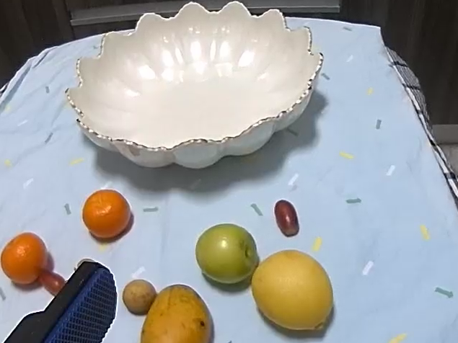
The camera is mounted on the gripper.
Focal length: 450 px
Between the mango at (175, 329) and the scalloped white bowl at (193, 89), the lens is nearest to the mango.
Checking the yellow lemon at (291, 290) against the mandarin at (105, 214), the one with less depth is the yellow lemon.
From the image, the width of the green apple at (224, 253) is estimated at 47 mm.
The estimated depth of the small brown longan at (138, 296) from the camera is 309 mm.
